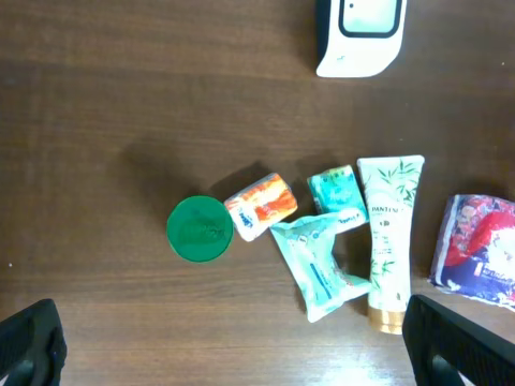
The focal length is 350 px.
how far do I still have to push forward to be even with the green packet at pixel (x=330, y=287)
about 24.1 centimetres
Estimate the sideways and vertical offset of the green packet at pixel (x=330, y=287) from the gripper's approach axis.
right 10.9 centimetres and down 20.0 centimetres
